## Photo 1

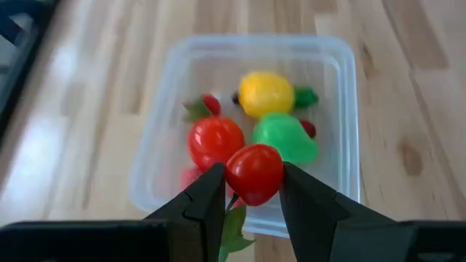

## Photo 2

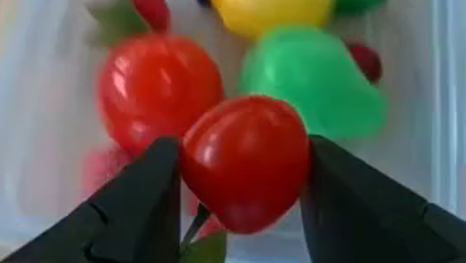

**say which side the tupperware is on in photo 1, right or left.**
right

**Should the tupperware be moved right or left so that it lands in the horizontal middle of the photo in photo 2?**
left

